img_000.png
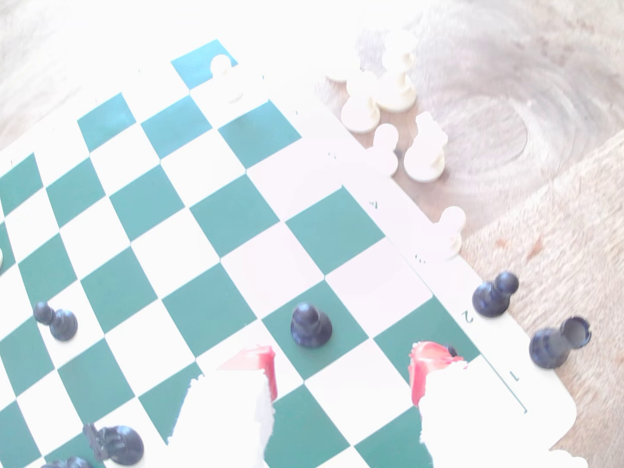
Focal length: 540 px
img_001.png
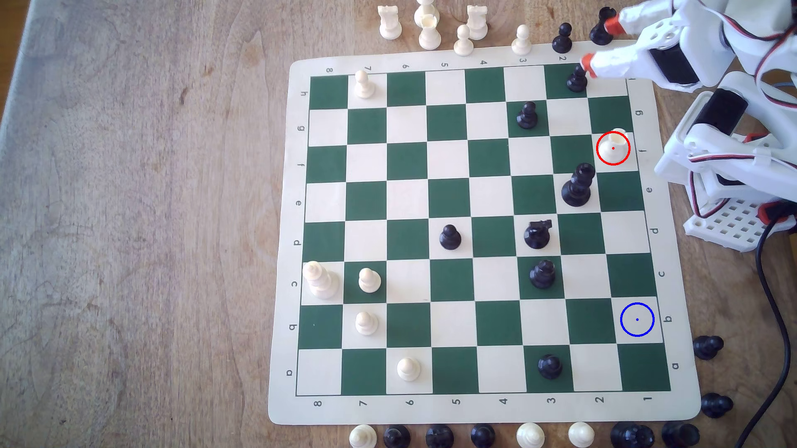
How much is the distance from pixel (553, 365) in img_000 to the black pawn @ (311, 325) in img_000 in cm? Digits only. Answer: 11.3
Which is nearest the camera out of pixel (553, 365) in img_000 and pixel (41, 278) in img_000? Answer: pixel (553, 365) in img_000
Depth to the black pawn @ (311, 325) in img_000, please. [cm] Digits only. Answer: 22.2
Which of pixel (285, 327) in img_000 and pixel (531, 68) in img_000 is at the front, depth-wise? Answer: pixel (285, 327) in img_000
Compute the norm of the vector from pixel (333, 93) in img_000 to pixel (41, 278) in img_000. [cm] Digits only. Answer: 19.7
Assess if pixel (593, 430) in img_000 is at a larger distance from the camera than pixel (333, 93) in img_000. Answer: no
